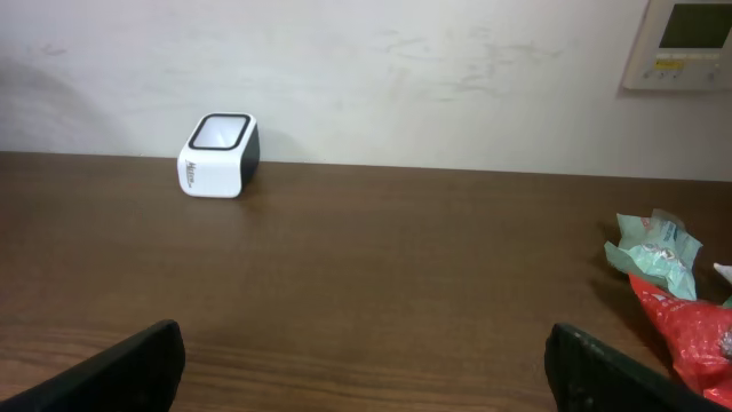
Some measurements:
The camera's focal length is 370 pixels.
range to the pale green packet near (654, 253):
13.9 inches
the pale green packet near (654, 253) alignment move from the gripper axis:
right by 11.0 inches, then down by 4.6 inches
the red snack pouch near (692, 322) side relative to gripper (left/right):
right
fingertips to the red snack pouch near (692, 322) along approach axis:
5.8 inches
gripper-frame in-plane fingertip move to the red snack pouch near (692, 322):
right by 9.9 inches, then down by 5.0 inches
